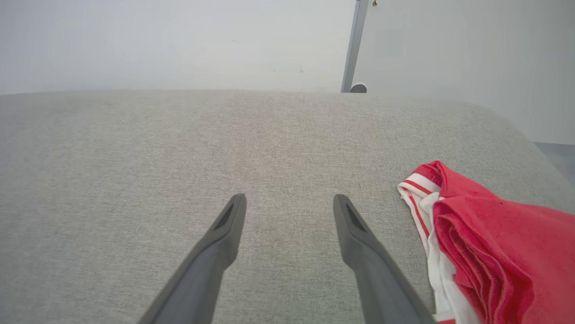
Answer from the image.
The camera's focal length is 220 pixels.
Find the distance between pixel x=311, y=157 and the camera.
24.6 centimetres
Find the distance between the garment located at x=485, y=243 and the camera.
13.9 centimetres
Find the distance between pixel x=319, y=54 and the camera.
50.1 centimetres
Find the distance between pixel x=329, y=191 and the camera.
21.5 centimetres
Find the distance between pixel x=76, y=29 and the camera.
48.4 centimetres
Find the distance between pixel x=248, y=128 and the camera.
28.0 centimetres
